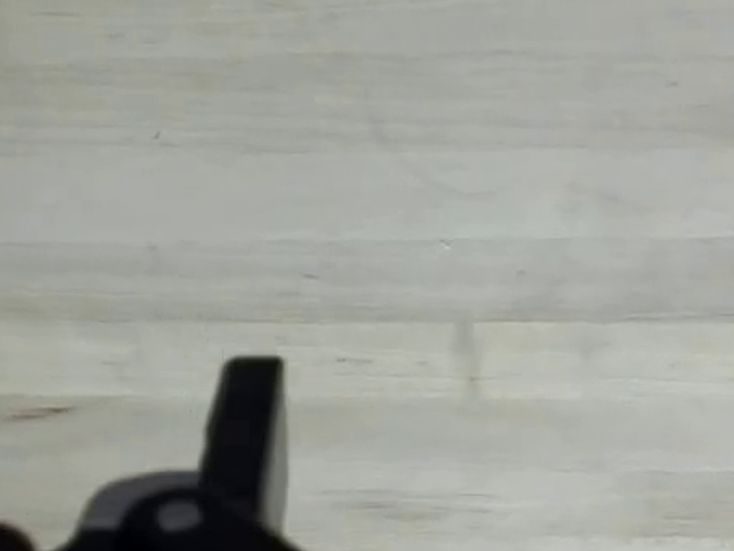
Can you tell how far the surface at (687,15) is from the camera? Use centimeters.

approximately 43.8 centimeters

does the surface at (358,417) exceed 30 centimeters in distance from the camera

yes

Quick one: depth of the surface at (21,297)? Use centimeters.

approximately 53.9 centimeters

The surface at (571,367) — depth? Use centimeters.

approximately 52.7 centimeters

